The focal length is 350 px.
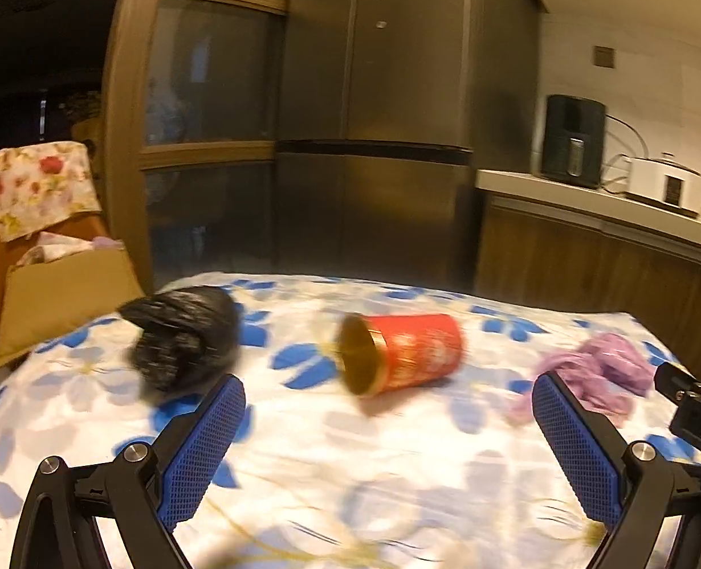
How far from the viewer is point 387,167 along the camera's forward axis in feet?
2.928

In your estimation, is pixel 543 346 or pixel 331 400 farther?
pixel 543 346

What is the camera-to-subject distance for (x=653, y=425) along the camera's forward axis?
19.9 centimetres

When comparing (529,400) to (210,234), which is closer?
(529,400)

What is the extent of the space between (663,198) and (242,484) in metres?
1.128

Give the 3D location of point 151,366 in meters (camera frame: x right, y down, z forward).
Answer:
(-0.139, 0.056, 0.211)

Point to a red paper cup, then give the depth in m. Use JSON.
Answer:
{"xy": [408, 357], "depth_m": 0.232}

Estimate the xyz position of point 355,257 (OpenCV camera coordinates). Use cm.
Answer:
(1.6, -8.2, 105.1)

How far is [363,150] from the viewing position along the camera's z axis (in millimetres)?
929

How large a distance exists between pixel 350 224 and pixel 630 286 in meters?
0.792

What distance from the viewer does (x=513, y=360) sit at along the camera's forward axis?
310 mm

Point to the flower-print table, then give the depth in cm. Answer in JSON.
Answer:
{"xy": [334, 479], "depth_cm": 18.5}

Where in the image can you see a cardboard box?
(60, 303)

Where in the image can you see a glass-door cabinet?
[208,81]

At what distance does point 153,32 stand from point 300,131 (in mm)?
631

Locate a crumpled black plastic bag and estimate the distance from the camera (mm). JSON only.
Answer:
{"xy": [183, 343], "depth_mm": 223}

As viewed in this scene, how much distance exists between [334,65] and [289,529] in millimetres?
1096

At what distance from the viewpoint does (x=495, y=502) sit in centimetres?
16.5

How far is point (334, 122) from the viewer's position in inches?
38.31

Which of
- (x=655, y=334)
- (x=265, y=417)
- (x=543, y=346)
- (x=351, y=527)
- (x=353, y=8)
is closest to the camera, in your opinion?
(x=351, y=527)

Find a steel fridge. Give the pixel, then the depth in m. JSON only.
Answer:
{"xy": [379, 109], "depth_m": 0.855}

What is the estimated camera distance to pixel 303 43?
979mm

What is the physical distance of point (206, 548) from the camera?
128 mm
